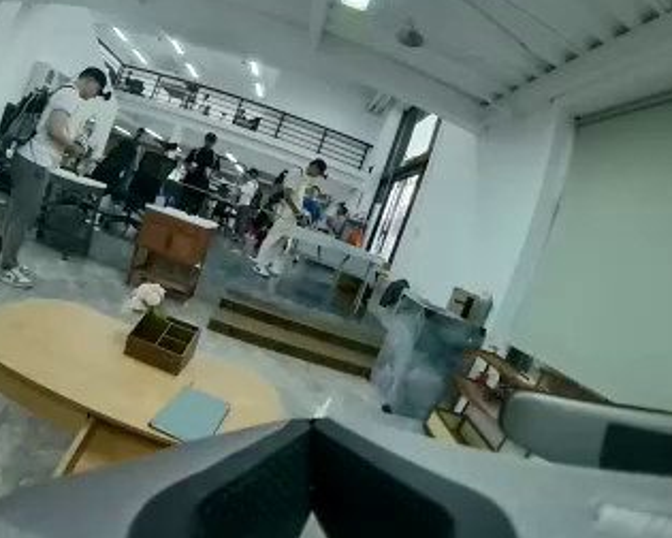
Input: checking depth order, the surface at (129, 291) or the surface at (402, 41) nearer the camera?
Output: surface at (402, 41)
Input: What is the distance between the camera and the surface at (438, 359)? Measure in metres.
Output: 2.13
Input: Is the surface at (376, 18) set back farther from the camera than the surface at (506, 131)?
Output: No
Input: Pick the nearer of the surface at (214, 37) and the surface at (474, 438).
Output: surface at (474, 438)
